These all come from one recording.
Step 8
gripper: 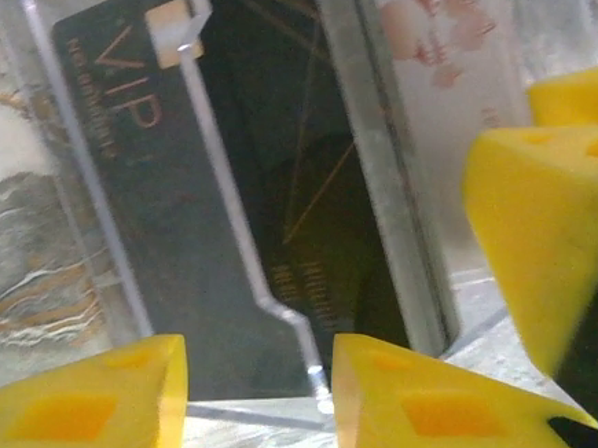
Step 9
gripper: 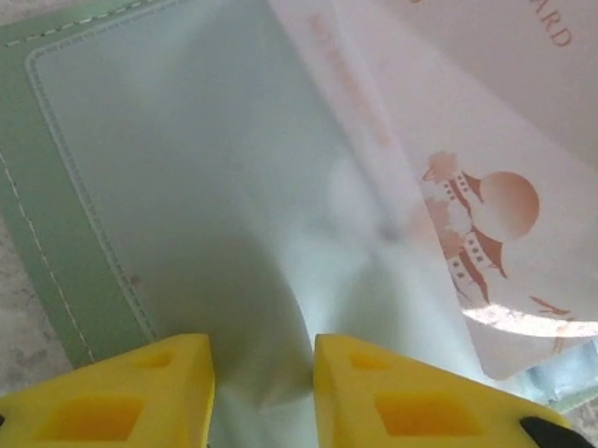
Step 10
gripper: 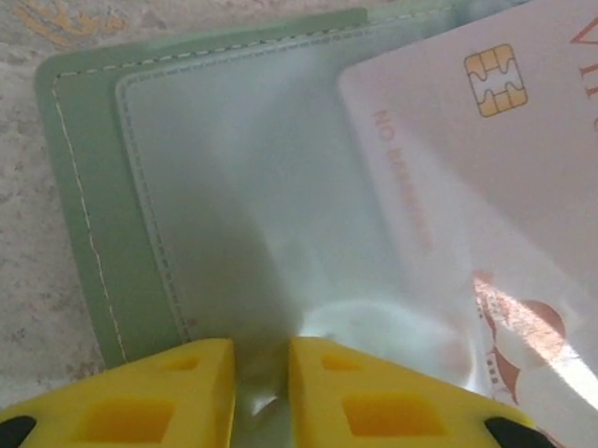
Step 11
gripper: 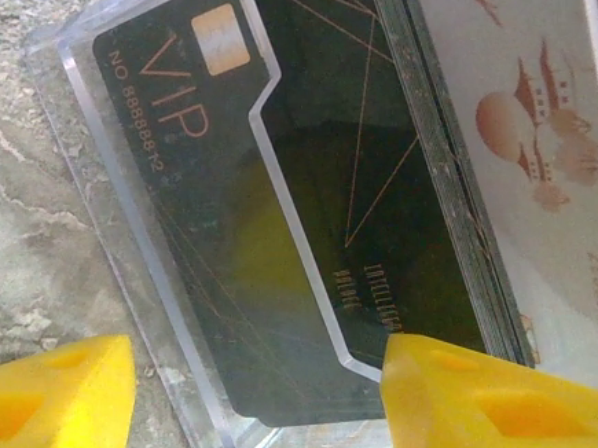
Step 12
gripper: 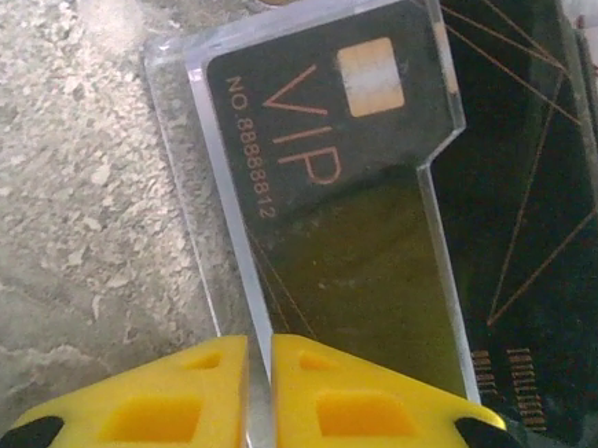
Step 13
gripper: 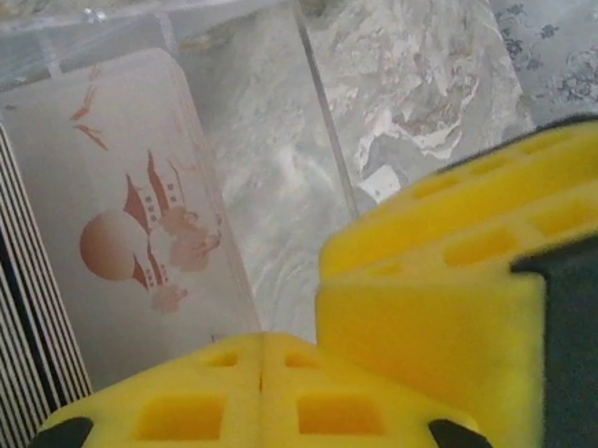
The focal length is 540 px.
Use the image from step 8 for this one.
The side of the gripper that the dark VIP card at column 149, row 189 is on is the left.
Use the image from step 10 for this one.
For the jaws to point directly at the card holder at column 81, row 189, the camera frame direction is up.
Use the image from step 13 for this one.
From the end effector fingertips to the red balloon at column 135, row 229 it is 7 cm.
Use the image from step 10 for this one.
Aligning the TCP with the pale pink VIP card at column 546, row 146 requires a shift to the right.
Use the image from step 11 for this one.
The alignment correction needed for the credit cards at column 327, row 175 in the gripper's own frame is 1 cm right and 3 cm up.
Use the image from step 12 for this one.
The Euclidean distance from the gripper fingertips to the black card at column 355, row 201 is 3 cm.
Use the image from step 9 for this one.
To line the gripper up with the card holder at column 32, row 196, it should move 4 cm left and 3 cm up.
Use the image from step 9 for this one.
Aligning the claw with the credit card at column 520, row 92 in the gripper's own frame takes 5 cm right and 4 cm up.
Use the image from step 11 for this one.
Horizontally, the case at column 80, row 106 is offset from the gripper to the left.
